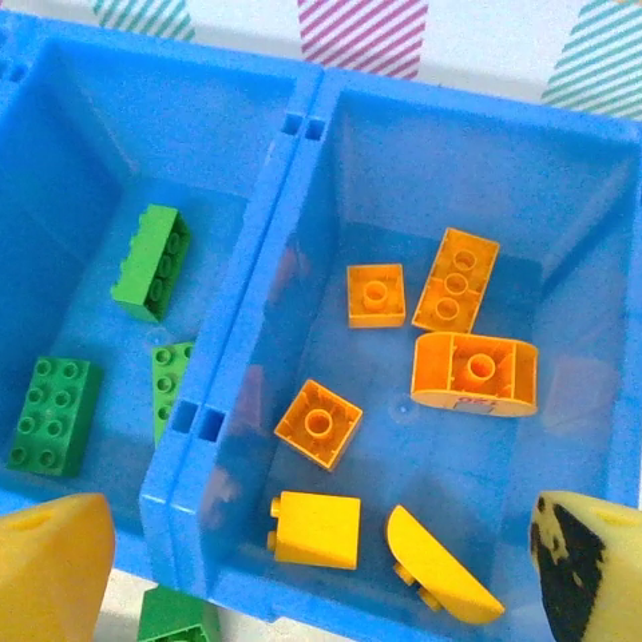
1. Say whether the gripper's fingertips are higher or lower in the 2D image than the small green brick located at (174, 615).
Higher.
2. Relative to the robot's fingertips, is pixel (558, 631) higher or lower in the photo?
Lower.
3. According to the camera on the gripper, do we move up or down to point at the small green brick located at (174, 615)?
Down.
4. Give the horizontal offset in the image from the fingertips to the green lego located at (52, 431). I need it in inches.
5.6 inches to the left.
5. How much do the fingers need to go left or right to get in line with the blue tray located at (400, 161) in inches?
1.7 inches to the right.
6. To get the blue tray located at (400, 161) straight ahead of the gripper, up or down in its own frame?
Up.
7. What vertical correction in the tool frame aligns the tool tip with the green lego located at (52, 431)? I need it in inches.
4.2 inches down.
